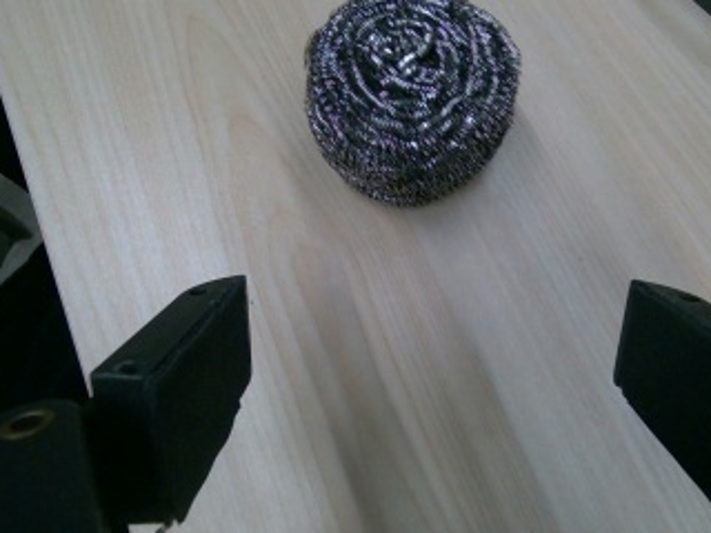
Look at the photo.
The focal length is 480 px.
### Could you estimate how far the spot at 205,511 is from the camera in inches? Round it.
5

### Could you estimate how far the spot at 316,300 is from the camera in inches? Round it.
6

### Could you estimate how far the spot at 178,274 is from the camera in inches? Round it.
6

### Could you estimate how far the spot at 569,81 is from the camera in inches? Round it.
6

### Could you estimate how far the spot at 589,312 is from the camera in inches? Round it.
6

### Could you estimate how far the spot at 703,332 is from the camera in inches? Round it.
3

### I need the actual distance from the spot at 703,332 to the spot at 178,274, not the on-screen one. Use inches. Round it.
5

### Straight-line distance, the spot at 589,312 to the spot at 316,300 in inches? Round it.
3

